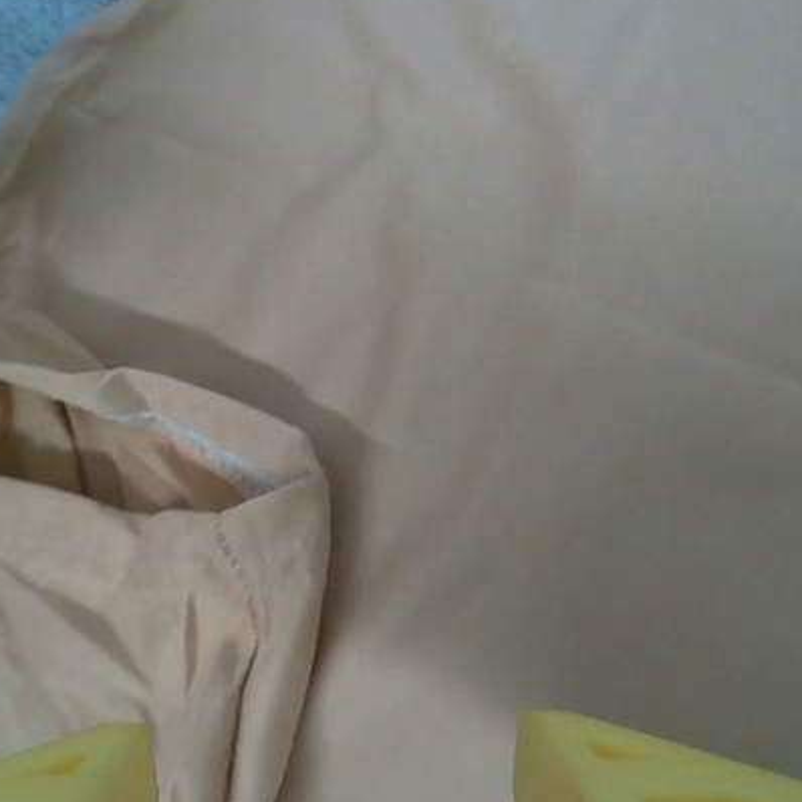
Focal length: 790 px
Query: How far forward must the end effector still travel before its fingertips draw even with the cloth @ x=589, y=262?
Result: I'd say 7.8cm.
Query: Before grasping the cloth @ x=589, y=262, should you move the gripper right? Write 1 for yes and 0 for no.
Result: 1
